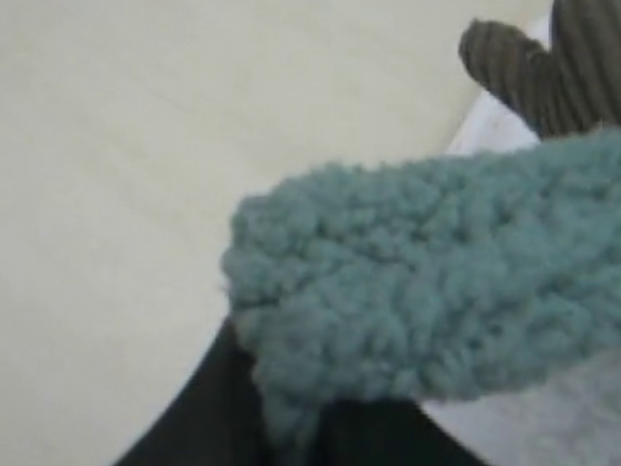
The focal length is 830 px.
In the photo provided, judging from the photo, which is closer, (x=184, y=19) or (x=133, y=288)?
(x=133, y=288)

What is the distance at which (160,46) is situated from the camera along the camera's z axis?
1.095 ft

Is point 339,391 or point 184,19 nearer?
point 339,391

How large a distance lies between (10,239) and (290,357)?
24.2 centimetres

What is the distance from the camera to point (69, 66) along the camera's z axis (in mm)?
335

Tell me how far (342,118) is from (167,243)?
8.0 cm

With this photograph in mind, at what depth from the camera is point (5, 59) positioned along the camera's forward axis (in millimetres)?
340

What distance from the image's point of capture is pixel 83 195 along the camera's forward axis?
0.311m

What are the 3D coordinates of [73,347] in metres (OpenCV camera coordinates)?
(-0.083, 0.040, 0.288)

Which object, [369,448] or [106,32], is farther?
[106,32]

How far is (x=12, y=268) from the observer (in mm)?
302

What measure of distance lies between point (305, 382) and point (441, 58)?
0.802 feet

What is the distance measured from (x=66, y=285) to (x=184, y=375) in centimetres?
5.7

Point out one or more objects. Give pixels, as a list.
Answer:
- fuzzy grey-green knit scarf (505, 253)

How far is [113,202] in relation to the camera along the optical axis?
0.309m

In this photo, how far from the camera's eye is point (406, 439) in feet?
0.271

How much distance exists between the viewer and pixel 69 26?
1.126ft

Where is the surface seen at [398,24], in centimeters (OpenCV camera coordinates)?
(3.4, -8.2, 32.4)
